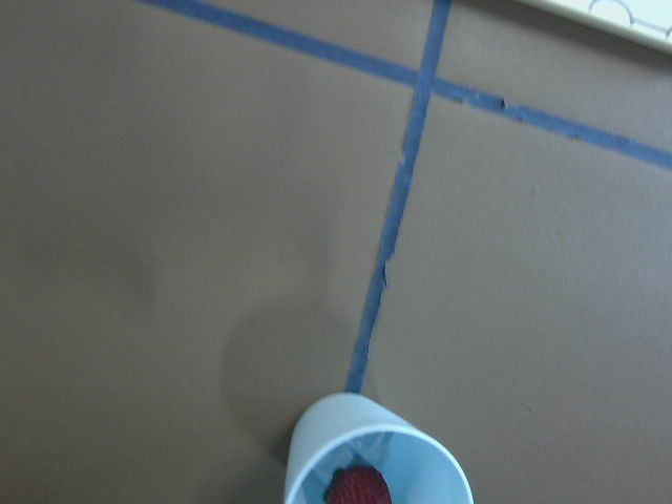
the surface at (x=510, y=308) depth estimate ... 284 millimetres
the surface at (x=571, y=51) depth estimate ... 289 millimetres
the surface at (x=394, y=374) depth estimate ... 273 millimetres
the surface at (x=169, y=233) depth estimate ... 253 millimetres
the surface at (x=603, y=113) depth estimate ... 293 millimetres
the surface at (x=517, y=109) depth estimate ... 284 millimetres
